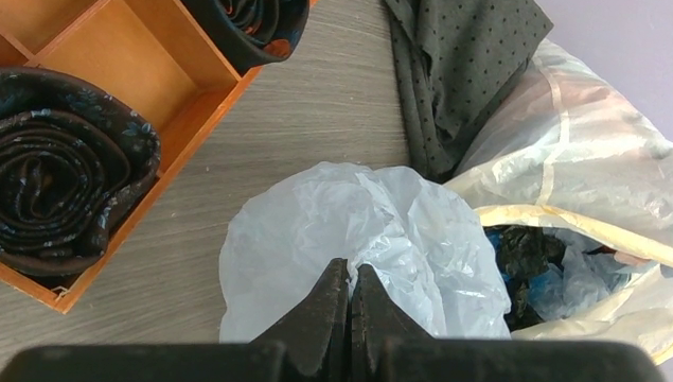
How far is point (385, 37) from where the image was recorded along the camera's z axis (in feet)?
1.633

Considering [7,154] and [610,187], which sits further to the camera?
[610,187]

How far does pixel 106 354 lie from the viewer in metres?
0.034

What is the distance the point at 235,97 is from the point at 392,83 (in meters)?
0.246

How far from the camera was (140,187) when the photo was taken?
0.242 metres

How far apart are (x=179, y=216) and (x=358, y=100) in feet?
0.727

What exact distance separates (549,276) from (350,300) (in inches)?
22.81

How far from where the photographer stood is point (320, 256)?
17.3 centimetres

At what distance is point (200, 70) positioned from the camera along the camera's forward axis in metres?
0.316

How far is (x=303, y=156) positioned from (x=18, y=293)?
0.233 meters

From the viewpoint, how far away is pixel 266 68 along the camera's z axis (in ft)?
1.261

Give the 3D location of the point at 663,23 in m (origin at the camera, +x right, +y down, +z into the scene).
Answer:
(0.475, -0.242, 0.649)

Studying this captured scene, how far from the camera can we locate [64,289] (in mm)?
235

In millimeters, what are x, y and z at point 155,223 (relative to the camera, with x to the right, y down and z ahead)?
(-124, 22, 318)

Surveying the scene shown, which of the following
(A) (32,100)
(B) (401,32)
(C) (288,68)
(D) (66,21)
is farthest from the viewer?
(B) (401,32)

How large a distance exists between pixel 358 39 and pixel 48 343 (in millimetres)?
365

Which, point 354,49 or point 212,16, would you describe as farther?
point 354,49

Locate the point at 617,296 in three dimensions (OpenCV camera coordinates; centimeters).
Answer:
(35.3, 13.2, 55.1)

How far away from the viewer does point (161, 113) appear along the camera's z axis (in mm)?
316

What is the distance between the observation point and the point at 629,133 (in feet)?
1.653

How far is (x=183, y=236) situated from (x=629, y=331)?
475 mm

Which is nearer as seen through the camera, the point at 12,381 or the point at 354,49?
the point at 12,381

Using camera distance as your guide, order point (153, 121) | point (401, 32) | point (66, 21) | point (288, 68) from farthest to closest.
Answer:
point (401, 32), point (288, 68), point (153, 121), point (66, 21)
